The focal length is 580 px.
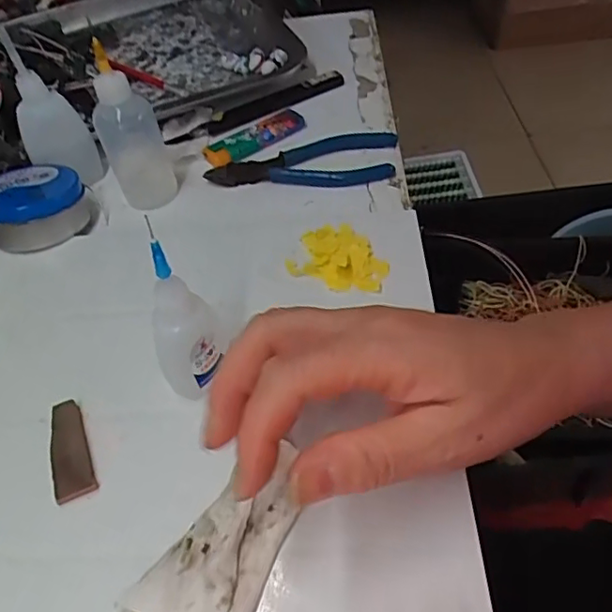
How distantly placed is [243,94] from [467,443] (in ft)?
1.095

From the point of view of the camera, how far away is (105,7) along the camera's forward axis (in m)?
0.582

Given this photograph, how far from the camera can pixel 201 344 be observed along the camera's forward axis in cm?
26.8

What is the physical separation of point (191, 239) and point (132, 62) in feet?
0.838

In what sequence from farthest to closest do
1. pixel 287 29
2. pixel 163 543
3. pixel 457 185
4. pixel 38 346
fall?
pixel 457 185 > pixel 287 29 > pixel 38 346 > pixel 163 543

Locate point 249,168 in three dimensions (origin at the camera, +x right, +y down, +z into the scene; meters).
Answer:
(-0.039, -0.094, 0.401)

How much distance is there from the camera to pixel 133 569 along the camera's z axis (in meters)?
0.236

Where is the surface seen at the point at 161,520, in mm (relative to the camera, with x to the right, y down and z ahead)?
(-61, 90, 247)

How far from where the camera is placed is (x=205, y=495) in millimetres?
246

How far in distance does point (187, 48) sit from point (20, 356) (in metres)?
0.334

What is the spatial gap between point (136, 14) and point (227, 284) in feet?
1.278

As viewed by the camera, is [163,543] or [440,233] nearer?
[163,543]

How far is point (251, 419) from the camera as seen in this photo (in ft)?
0.651

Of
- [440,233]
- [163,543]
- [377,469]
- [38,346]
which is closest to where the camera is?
[377,469]

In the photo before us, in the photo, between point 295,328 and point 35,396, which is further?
point 35,396

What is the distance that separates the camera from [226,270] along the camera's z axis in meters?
0.342

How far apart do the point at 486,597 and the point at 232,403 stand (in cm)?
11.8

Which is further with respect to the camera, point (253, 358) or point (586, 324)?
point (586, 324)

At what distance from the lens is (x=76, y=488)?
0.255 meters

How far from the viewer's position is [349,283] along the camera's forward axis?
32.0 centimetres

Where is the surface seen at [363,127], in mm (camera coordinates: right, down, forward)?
(43, -133, 436)

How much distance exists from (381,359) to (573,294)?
0.505m

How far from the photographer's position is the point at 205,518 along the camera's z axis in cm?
23.5
